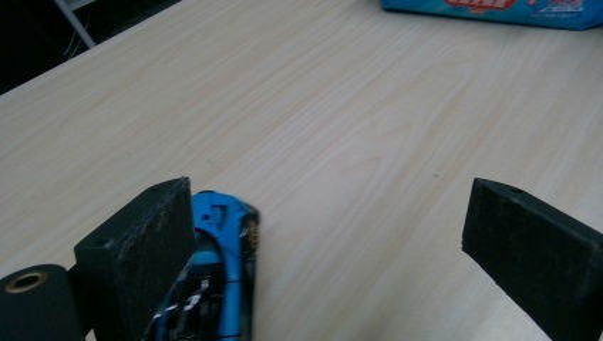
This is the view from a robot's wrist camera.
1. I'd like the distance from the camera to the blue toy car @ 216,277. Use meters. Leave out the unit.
0.154
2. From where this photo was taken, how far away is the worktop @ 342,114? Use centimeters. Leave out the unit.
25.0
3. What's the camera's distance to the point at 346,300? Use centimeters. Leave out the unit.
16.6
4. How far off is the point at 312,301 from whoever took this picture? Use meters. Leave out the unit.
0.167
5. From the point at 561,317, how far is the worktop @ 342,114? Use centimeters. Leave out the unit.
20.0
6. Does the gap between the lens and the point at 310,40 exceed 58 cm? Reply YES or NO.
NO
